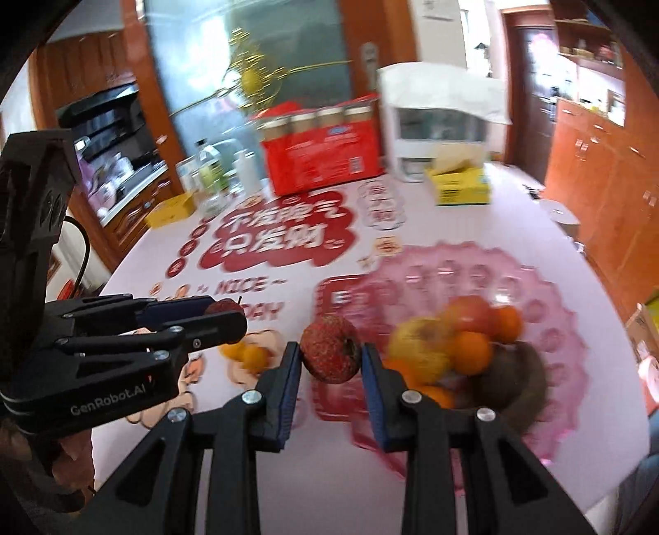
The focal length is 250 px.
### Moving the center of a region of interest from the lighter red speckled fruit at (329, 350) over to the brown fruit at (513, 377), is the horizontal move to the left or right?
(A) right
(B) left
(A) right

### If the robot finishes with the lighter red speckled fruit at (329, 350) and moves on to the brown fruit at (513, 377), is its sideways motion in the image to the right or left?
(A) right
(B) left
(A) right

